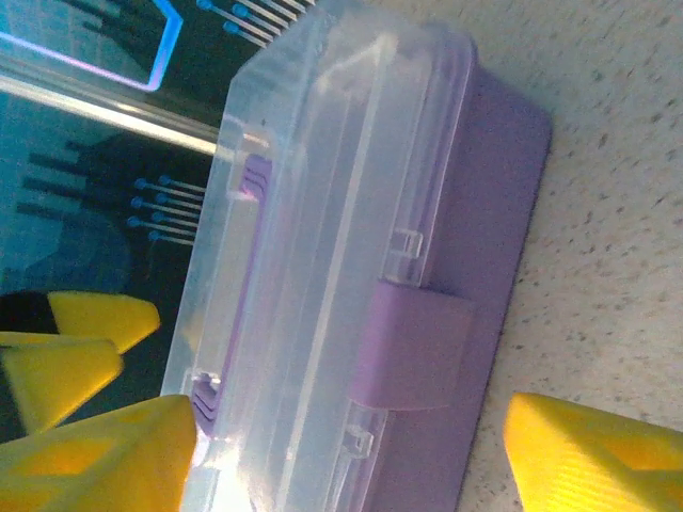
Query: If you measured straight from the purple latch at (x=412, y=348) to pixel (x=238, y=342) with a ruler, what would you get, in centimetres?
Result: about 8.1 centimetres
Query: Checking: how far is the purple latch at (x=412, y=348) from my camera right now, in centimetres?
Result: about 16.2 centimetres
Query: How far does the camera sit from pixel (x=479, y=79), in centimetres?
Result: about 16.7 centimetres
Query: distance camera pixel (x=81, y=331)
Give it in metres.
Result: about 0.248 metres
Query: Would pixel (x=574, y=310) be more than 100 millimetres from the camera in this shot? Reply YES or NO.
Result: YES
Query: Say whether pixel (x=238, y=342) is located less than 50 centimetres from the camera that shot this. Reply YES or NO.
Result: YES
